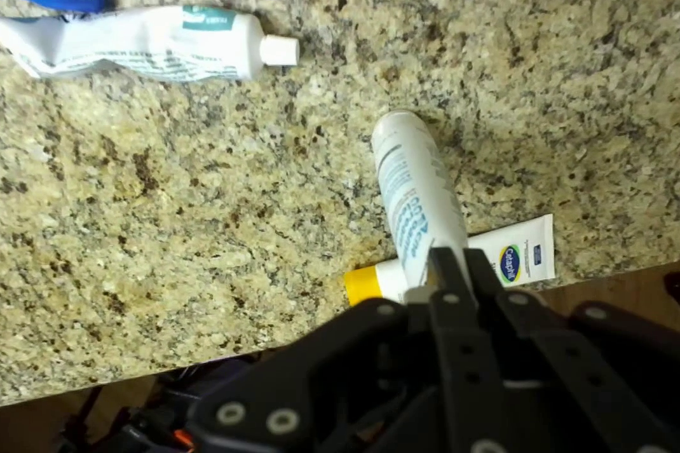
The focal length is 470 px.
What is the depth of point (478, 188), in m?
0.334
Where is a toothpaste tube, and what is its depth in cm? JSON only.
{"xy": [156, 43], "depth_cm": 25.1}
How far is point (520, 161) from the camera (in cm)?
32.4
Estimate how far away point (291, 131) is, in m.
0.310
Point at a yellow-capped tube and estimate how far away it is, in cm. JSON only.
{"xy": [523, 250], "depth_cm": 35.2}
